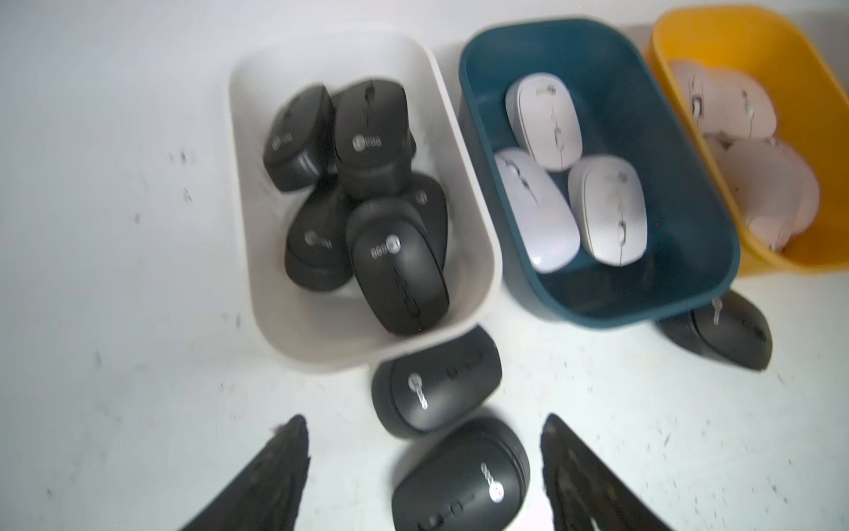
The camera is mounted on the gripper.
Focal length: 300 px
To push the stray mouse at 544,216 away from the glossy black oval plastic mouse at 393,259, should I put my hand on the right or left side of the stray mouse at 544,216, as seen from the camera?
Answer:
left
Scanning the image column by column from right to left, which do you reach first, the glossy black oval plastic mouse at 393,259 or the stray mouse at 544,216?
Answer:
the stray mouse
